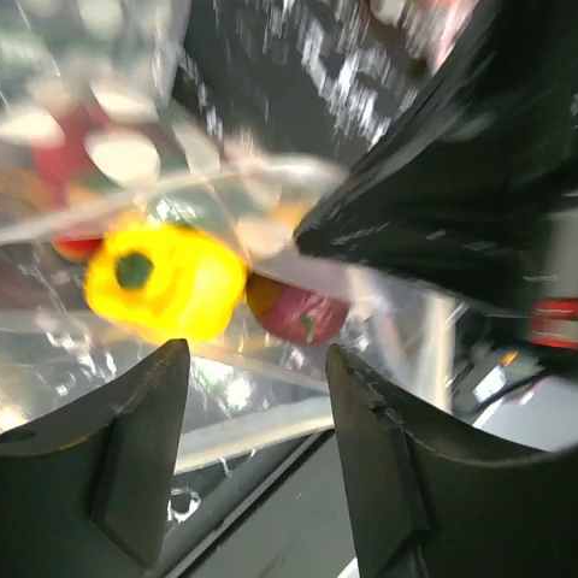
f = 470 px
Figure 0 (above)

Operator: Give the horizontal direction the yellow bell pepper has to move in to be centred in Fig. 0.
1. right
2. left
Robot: 1.
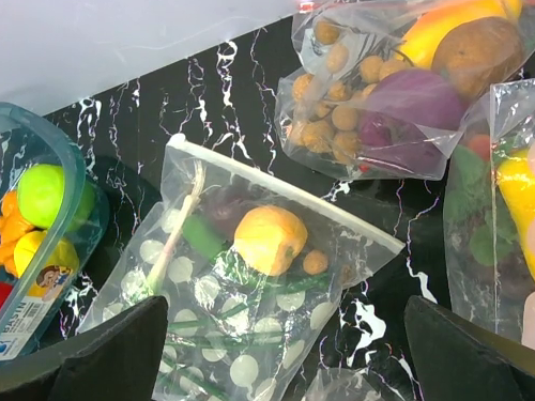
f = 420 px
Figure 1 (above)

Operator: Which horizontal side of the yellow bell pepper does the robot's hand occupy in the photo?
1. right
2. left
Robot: 2.
